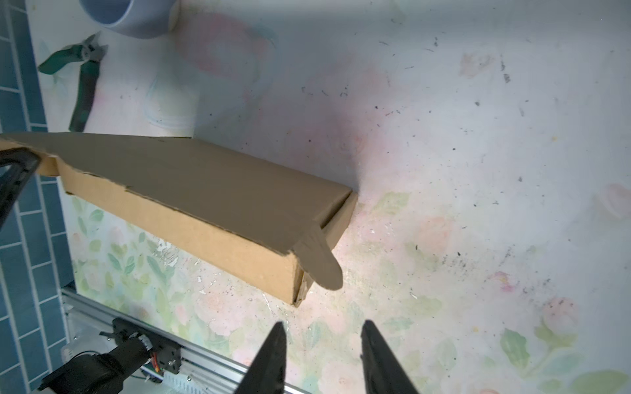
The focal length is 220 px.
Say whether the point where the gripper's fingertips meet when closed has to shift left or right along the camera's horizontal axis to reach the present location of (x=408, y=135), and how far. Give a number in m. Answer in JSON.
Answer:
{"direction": "right", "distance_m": 0.108}

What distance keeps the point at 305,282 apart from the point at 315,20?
299 mm

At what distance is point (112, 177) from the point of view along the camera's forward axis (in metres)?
0.170

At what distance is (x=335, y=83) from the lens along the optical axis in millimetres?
287

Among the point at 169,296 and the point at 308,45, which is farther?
the point at 169,296

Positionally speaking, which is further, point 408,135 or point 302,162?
point 302,162

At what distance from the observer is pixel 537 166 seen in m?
0.239

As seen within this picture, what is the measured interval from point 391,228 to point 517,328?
187mm

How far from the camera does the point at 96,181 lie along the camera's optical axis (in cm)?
17.0

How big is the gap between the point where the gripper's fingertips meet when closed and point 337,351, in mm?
314

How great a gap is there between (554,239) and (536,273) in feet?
0.135

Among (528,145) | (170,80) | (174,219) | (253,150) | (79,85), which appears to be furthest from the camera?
(79,85)

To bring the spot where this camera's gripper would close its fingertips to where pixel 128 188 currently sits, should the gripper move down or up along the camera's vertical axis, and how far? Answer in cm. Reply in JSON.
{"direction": "up", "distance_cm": 6.2}

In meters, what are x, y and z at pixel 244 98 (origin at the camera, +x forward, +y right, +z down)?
(0.330, -0.114, -0.150)

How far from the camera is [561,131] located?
0.749 feet

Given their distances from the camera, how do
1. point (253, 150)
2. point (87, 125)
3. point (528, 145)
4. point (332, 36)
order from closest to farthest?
point (528, 145)
point (332, 36)
point (253, 150)
point (87, 125)

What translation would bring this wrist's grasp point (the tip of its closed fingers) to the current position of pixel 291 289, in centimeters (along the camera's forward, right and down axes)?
(4.3, -1.7, -0.2)

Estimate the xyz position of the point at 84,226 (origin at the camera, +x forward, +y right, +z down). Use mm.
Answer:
(509, -543, 42)

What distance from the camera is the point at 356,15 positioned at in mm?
266

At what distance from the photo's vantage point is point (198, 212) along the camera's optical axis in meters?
0.148

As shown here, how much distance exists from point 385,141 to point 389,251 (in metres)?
0.138

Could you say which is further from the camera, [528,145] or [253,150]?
[253,150]

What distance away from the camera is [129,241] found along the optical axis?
471 mm

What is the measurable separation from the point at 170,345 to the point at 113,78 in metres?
0.503

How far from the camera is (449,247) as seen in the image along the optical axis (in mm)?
280

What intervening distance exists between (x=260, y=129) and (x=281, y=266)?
252 mm

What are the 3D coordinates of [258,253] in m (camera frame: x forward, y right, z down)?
(0.134, -0.038, 0.027)
